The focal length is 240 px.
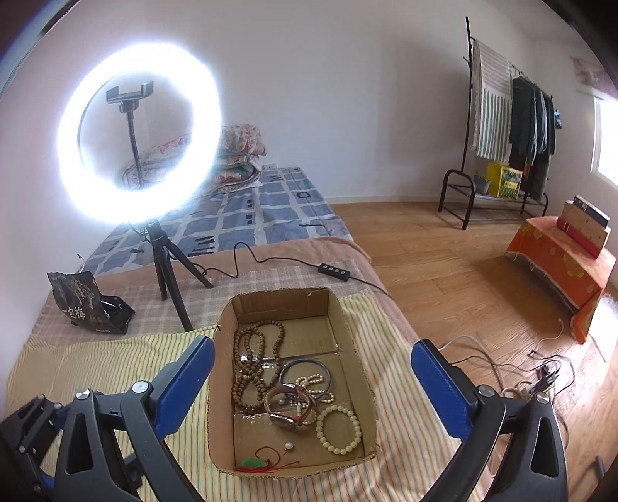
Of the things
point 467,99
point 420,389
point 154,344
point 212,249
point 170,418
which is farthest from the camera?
point 467,99

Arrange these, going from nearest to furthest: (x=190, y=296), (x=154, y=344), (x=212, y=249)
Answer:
1. (x=154, y=344)
2. (x=190, y=296)
3. (x=212, y=249)

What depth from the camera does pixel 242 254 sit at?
57.0 centimetres

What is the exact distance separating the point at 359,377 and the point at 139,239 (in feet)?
2.801

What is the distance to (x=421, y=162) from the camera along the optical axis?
1632mm

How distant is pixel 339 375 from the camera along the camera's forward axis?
30.4 centimetres

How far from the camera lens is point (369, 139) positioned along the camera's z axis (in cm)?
149.0

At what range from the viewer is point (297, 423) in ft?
0.752

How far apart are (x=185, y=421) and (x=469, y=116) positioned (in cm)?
198.6

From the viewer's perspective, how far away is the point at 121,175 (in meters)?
0.867

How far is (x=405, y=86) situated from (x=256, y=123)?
111.6 cm

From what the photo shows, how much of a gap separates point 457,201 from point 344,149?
115.4 cm

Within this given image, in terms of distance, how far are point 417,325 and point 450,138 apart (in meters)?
1.680

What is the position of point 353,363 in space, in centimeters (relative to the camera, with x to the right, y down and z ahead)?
(5.3, 11.8, 27.5)

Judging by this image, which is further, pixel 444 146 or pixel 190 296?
pixel 444 146

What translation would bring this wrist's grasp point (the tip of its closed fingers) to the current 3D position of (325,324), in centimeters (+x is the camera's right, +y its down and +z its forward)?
(2.2, 5.5, 24.8)

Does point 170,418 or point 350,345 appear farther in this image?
point 350,345

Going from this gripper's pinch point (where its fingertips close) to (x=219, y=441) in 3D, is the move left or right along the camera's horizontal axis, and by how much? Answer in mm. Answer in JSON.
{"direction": "left", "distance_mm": 100}

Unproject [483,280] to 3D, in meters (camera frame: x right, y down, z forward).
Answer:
(0.871, 0.060, 0.970)

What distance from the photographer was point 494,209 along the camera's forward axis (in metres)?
1.795

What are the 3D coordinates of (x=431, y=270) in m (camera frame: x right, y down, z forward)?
(0.582, 0.007, 1.051)

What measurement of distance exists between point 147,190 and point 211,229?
0.481 meters

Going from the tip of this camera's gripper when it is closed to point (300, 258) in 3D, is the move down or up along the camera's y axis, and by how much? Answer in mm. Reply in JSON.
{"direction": "up", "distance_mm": 60}

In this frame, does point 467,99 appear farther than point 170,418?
Yes

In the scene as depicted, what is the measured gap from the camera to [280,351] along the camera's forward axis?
0.333 metres

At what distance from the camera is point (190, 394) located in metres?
0.078

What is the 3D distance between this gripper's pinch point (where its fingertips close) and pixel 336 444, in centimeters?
19.3
